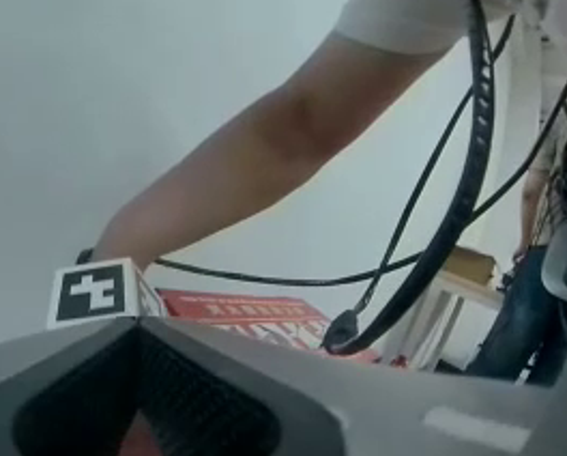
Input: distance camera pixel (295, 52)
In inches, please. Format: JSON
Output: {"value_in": 18.7}
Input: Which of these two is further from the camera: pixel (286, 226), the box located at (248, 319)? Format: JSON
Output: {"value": "pixel (286, 226)"}
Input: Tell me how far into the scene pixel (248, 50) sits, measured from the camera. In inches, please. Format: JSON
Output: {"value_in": 16.1}
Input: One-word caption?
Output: Reaching
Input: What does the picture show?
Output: A bare arm reaches down behind a white cube with a black marker pattern, with dark cables, a red printed item and another person in the background.
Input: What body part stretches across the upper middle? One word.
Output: Arm
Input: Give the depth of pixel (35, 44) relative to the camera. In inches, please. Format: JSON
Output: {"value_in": 8.5}
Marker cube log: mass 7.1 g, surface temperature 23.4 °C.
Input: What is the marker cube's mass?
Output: 7.1 g
